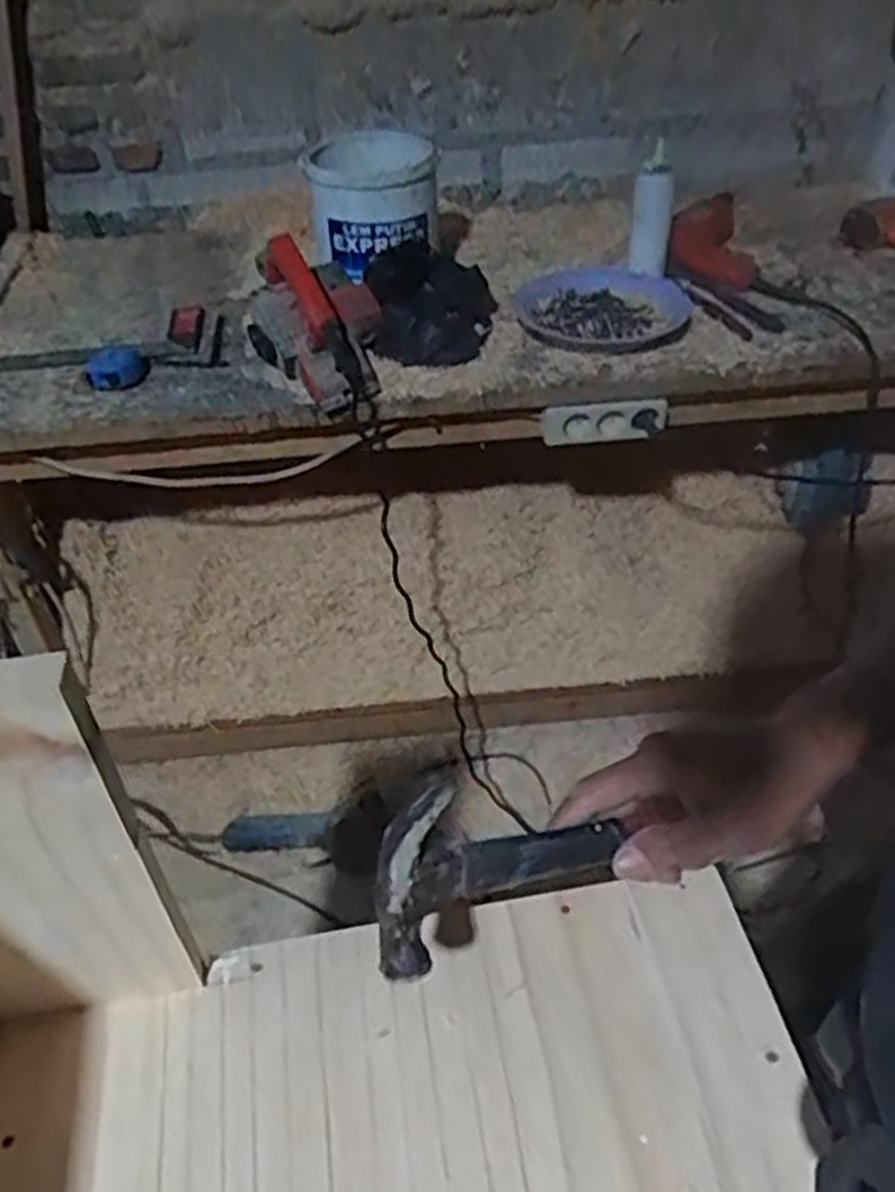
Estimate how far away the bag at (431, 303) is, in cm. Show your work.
Endpoints: (377, 303), (497, 304)
Actual span ≈ 15.5 cm
Apparent span = √((497 − 377)² + (304 − 303)²) = 120 px
Focal length ≈ 900 px
Distance from the camera = focal length × actual span ÷ apparent span = 900 × 15.5 ÷ 120 = 116.2 cm
